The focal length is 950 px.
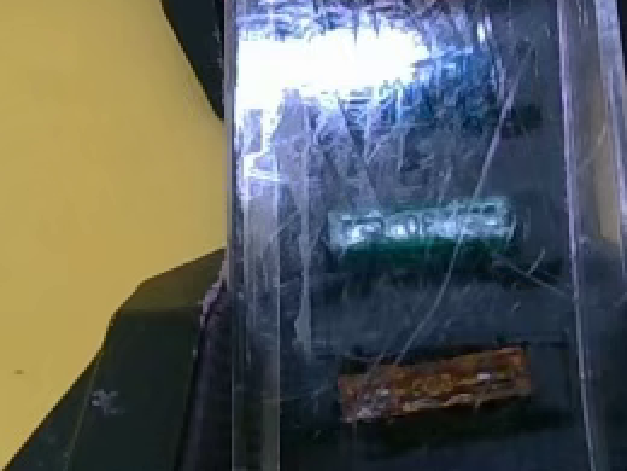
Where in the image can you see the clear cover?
[435,182]

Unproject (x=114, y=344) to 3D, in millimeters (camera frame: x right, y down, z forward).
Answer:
(-16, 9, 78)

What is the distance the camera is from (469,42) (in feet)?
0.302

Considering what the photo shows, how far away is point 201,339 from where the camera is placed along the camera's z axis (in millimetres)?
79

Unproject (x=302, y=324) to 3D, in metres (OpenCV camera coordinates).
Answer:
(-0.001, 0.008, 0.087)

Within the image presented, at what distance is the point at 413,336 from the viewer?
8.6 centimetres

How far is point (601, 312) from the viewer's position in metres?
0.085

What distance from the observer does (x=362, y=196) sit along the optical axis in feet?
0.291

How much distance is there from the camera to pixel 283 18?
0.310 ft

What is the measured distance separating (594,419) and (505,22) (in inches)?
1.51

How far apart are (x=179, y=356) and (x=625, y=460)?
0.039 metres

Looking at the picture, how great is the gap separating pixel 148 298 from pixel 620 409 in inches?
1.69

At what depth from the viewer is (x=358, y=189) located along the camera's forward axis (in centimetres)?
8.9

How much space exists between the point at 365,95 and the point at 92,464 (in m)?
0.043

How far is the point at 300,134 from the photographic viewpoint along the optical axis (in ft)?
0.297
